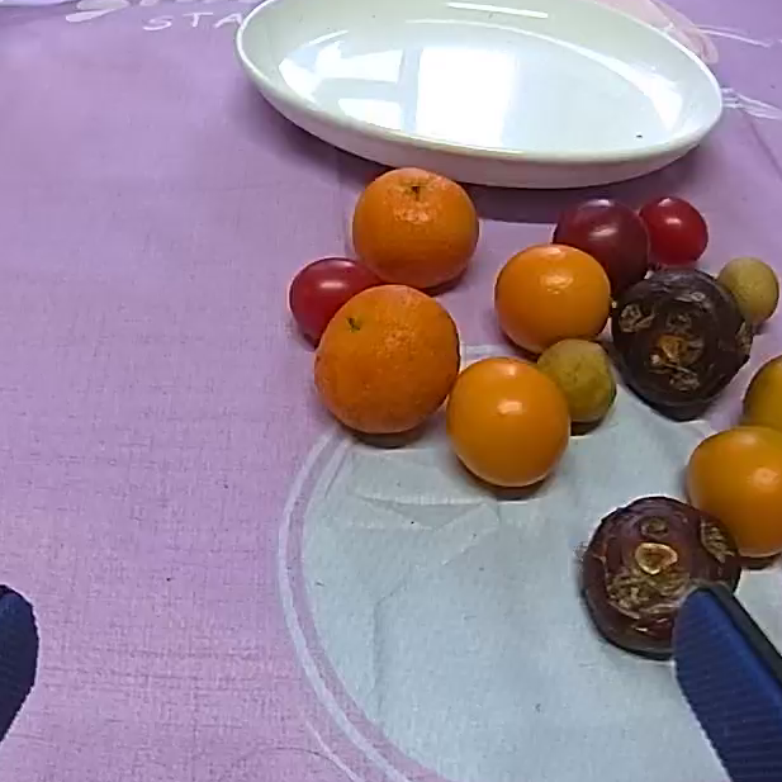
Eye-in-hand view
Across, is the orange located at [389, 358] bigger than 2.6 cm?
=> yes
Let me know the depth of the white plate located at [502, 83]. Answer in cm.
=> 40.2 cm
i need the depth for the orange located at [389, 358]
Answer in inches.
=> 8.5 in
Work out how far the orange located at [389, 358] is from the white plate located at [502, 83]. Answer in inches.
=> 10.0 in
